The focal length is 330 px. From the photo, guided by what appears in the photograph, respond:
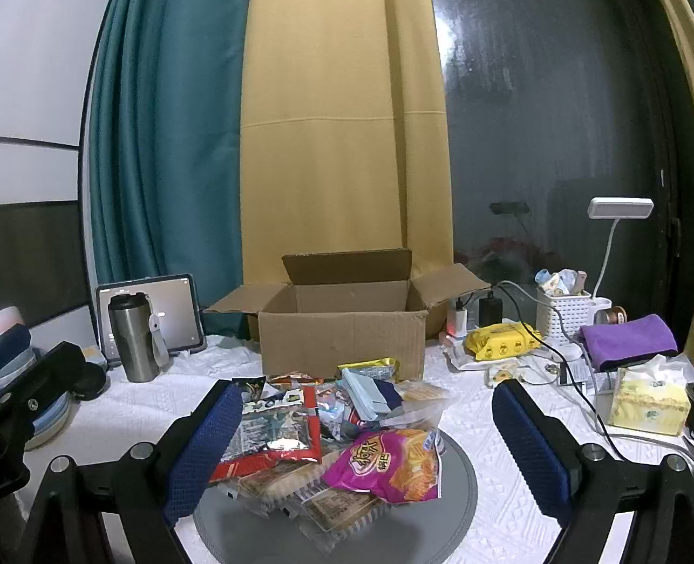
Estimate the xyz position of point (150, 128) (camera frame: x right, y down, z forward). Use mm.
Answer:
(-482, -371, 641)

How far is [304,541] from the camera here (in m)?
0.22

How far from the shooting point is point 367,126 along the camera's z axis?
0.67 metres

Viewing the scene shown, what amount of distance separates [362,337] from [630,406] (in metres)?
0.41

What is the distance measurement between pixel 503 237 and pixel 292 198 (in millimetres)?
571

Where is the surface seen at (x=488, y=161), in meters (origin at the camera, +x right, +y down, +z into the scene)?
(0.361, -0.316, 0.765)

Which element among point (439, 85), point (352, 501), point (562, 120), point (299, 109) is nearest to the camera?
point (352, 501)

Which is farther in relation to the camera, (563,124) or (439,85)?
(563,124)

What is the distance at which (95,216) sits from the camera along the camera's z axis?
1.979 ft

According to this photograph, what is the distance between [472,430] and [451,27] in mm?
910

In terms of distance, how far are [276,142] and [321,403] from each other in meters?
0.53

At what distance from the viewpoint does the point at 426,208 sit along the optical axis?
2.150 feet

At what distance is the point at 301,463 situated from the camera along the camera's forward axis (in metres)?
0.28

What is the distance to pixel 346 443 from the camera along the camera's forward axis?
330 millimetres

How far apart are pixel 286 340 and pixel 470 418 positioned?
0.995 ft

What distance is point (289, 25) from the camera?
0.56 meters

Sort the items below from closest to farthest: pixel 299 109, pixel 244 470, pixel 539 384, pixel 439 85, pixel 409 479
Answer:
pixel 409 479 → pixel 244 470 → pixel 539 384 → pixel 439 85 → pixel 299 109

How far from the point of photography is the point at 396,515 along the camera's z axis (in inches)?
9.93

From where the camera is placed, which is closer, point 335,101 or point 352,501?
point 352,501

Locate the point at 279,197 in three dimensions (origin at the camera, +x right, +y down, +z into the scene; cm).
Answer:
(-14.5, -18.0, 68.3)

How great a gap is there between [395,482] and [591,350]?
17.42 inches

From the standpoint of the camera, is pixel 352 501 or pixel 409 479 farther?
pixel 352 501

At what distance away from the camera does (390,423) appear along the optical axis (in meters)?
0.32
